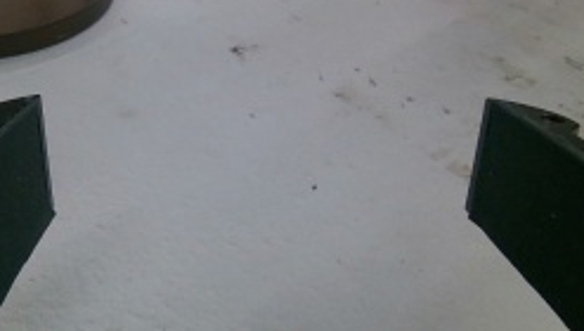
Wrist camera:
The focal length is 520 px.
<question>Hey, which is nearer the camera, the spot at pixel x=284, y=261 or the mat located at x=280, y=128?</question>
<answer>spot at pixel x=284, y=261</answer>
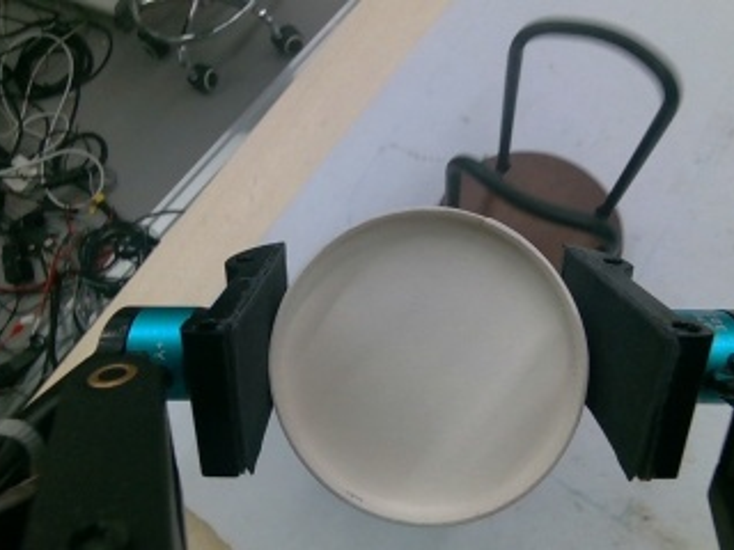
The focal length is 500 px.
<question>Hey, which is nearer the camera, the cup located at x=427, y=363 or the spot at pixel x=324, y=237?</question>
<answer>cup located at x=427, y=363</answer>
